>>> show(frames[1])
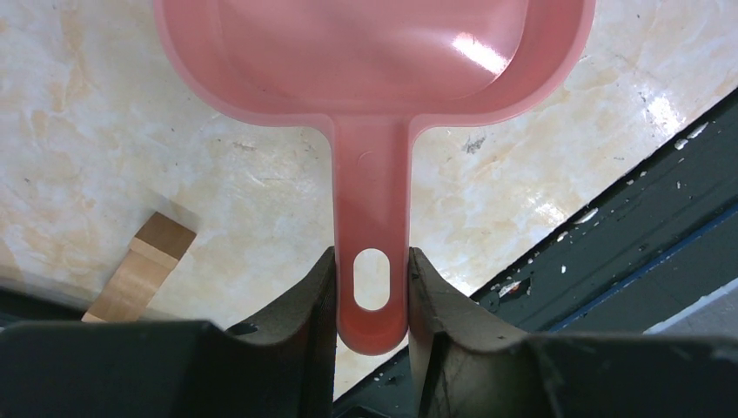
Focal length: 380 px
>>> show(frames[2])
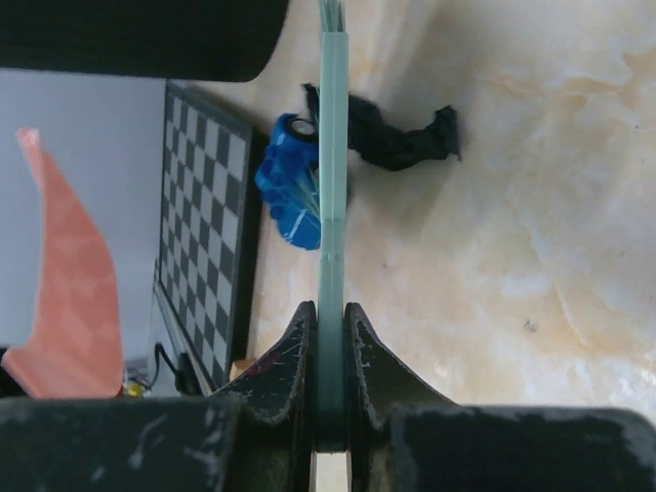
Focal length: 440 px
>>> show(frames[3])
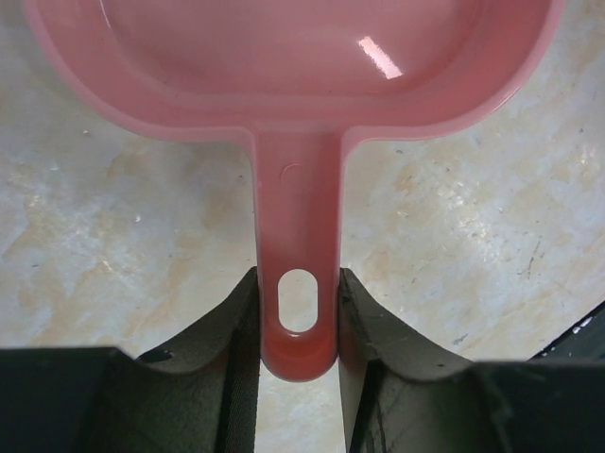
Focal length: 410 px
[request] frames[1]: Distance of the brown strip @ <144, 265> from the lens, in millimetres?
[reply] around 201 mm
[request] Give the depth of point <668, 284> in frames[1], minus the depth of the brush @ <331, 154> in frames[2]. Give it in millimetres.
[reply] 89 mm
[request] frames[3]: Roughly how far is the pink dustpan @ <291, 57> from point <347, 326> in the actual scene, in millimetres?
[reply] around 91 mm
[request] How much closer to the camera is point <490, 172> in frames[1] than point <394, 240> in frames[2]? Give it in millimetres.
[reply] 57 mm
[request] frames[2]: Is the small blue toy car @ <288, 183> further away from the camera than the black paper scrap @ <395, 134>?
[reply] yes
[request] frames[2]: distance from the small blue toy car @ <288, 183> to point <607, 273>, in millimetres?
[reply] around 200 mm
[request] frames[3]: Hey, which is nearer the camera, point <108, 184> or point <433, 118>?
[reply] point <433, 118>
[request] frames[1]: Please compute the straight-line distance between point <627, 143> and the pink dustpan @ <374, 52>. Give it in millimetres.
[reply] around 146 mm
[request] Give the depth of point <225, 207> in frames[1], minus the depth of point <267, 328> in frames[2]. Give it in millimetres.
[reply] -222 mm
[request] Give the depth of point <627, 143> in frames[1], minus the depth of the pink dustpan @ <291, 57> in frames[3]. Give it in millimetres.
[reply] 58 mm
